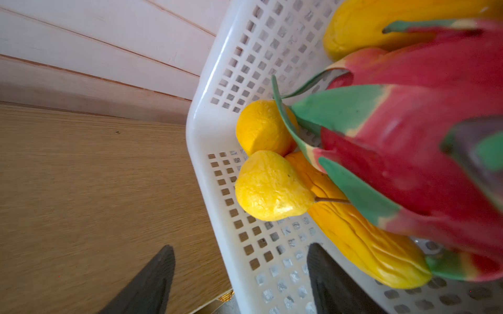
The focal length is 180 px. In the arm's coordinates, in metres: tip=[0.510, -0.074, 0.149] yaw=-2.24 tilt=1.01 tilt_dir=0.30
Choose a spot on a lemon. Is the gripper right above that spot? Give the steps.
Lemon: pixel (261, 127)
Where the gripper would land: (318, 220)
Error right in the picture ≈ -0.036 m
Error up in the picture ≈ 0.075 m
Picture right, in the arm's axes = (cos(yaw), sin(yaw)) = (cos(-2.24), sin(-2.24)) = (-0.620, -0.784)
Picture up, in the arm's axes = (-sin(yaw), cos(yaw)) = (0.784, -0.620)
Move = error right · picture right + error up · picture up = -0.036 · (-0.620, -0.784) + 0.075 · (0.784, -0.620) = (0.081, -0.018) m
New position = tip + move = (0.510, -0.074) + (0.081, -0.018) = (0.591, -0.092) m
Distance to move = √(0.081² + (-0.018)²) = 0.083 m
Lined up (within 0.02 m)? 0.083 ≥ 0.02, so no
